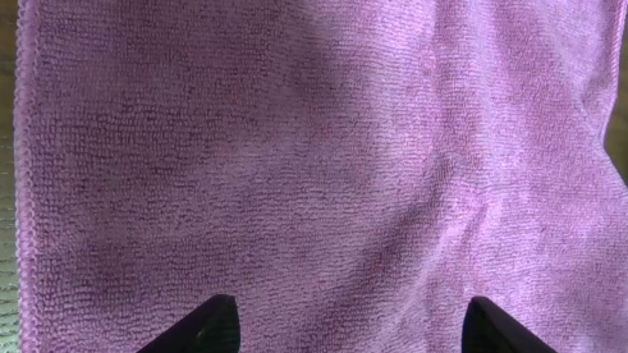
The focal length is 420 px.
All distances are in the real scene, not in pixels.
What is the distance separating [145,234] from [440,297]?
13.1 centimetres

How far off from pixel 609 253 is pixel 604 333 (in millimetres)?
45

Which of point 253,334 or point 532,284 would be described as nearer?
point 253,334

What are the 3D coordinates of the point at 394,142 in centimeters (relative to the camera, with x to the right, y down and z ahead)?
(3.6, -1.5, 17.9)

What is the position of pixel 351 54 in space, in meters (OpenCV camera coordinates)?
(0.016, -0.050, 0.169)

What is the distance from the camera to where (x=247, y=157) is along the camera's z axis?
0.513 feet

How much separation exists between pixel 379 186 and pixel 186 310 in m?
0.09

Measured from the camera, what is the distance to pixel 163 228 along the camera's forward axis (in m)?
0.15

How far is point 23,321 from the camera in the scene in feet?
0.42

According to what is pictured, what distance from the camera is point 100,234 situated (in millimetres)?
140

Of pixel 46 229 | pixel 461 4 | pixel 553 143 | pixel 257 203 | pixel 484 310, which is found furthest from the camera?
pixel 553 143

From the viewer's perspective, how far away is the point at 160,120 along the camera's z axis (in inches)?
5.70

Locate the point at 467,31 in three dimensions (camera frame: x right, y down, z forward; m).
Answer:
(0.072, -0.068, 0.188)

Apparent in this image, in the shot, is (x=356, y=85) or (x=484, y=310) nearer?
(x=484, y=310)

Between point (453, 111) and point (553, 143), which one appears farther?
point (553, 143)

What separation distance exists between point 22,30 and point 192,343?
112 mm

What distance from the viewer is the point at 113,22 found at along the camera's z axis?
0.453 ft

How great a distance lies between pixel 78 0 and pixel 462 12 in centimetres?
15.4

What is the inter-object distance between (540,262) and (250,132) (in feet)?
0.56

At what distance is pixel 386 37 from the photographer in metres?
0.17

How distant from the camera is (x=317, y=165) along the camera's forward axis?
6.57 inches

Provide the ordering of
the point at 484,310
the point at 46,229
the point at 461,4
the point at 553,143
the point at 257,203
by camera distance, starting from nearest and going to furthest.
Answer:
the point at 484,310 → the point at 46,229 → the point at 257,203 → the point at 461,4 → the point at 553,143

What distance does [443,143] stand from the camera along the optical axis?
187mm
